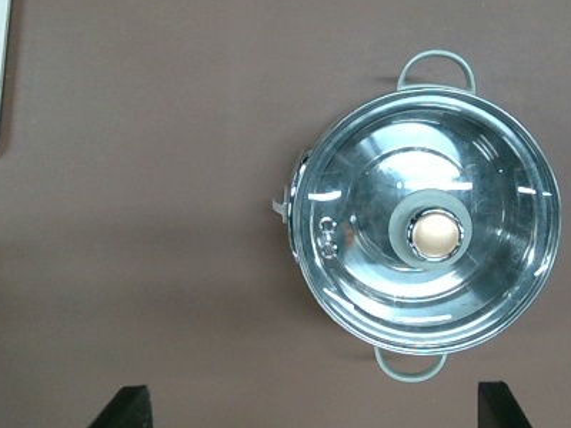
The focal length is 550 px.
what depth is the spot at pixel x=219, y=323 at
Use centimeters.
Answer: 65.0cm
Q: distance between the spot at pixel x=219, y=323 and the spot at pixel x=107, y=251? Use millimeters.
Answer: 150mm
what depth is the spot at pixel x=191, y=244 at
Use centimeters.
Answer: 64.2cm
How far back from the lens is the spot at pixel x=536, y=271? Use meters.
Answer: 0.533m
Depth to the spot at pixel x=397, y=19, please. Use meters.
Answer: 0.585m
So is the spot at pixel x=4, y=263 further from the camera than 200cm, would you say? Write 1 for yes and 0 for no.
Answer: 0
